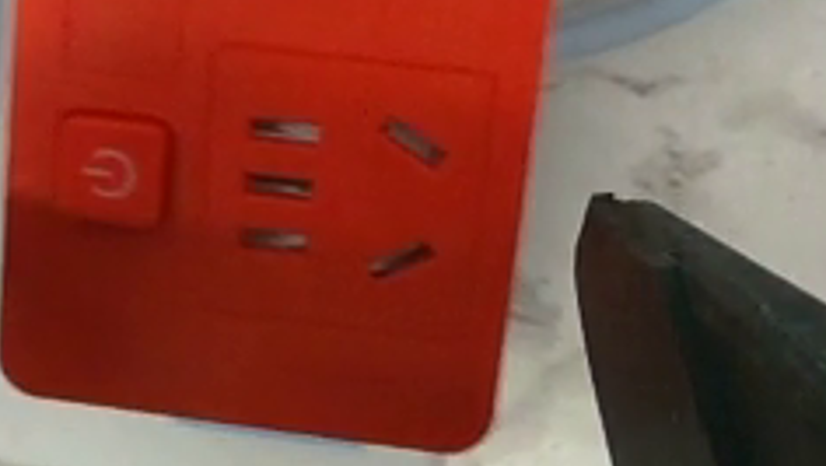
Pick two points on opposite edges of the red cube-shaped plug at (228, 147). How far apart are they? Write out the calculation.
Actual span ≈ 5.7 cm
Opposite edges: (12, 121), (522, 184)
Span in pixels = √((522 - 12)² + (184 - 121)²) = 514 px
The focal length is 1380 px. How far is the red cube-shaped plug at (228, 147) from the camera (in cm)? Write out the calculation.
Depth = focal length × actual span / span in pixels = 1380 × 5.7 / 514 = 15.3 cm
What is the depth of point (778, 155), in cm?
24.6
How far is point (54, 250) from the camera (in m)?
0.157
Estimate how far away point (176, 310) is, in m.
0.157
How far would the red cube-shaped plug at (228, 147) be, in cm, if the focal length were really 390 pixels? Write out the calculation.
Depth = focal length × actual span / span in pixels = 390 × 5.7 / 514 = 4.3 cm
